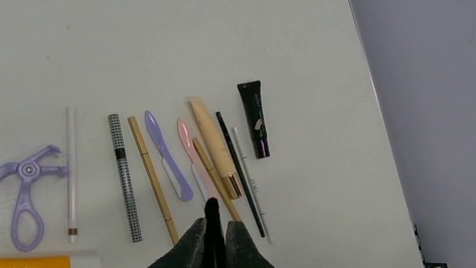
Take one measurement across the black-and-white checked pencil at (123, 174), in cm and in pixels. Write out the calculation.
Real span: about 12.7 cm
Endpoints: (112, 114), (137, 240)
Span in the image = sqrt((137 - 112)^2 + (240 - 114)^2) = 128 px
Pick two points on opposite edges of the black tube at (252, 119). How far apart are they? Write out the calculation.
Real span: about 9.6 cm
Endpoints: (248, 82), (258, 158)
Span in the image = sqrt((258 - 248)^2 + (158 - 82)^2) = 77 px
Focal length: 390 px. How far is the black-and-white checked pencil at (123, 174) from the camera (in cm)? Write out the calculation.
Depth = focal length * real span / span in the image = 390 * 12.7 / 128 = 38.7 cm
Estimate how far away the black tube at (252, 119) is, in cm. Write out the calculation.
Depth = focal length * real span / span in the image = 390 * 9.6 / 77 = 48.6 cm
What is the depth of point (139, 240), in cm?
39.1
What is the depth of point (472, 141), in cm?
62.8
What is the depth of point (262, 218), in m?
0.492
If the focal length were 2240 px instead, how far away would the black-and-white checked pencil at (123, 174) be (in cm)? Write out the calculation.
Depth = focal length * real span / span in the image = 2240 * 12.7 / 128 = 222.2 cm
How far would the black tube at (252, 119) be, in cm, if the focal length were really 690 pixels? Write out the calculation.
Depth = focal length * real span / span in the image = 690 * 9.6 / 77 = 86.0 cm
